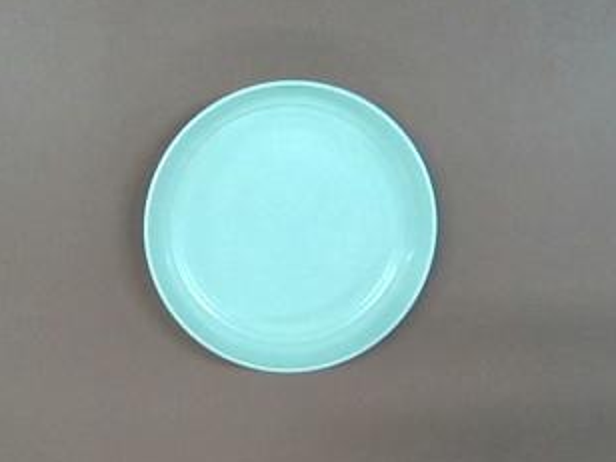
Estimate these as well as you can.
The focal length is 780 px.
I need the width of the blue plate located at [291, 201].
(A) 62.9 cm
(B) 19.8 cm
(C) 35.3 cm
(B) 19.8 cm
Please tell me the depth of the blue plate located at [291, 201] as seen from the camera.
(A) 30.5 cm
(B) 54.1 cm
(C) 17.1 cm
(B) 54.1 cm
